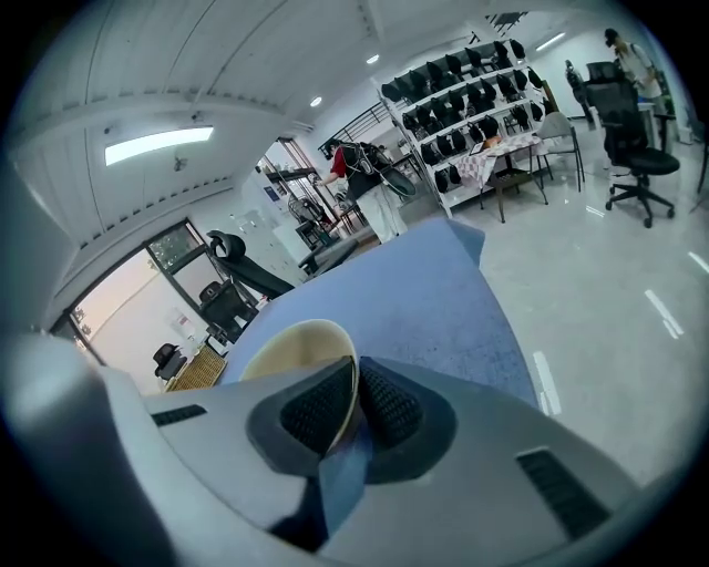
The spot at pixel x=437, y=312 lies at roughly 16.3 cm from the camera.
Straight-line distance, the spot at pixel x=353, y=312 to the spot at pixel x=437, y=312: 12.5 cm.
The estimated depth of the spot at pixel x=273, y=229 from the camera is 322.0 cm.
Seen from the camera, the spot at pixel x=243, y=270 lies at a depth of 60.5 cm.
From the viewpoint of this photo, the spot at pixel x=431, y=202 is 268.4 cm away.
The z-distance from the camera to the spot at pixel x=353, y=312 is 25.0 cm.
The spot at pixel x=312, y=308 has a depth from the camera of 34.4 cm.
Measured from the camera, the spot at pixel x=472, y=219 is 165.4 cm away.
